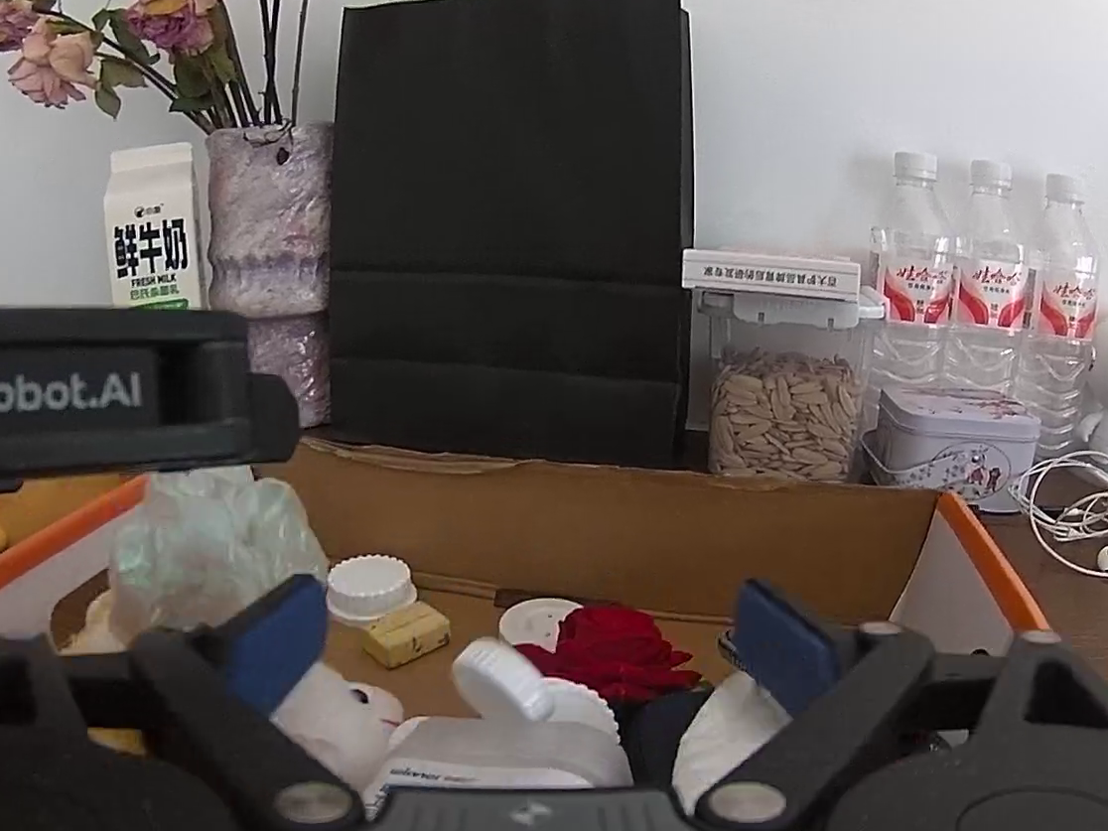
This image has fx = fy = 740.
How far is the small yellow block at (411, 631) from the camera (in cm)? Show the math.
True size ≈ 3.6 cm
Edges: (367, 655), (444, 615)
Size in the image = √((444 − 367)² + (655 − 615)²) = 87 px
Distance = focal length × true size / size in the image = 740 × 3.6 / 87 = 30.6 cm
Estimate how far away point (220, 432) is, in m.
0.086
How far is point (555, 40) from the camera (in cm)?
43.8
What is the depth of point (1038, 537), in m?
0.346
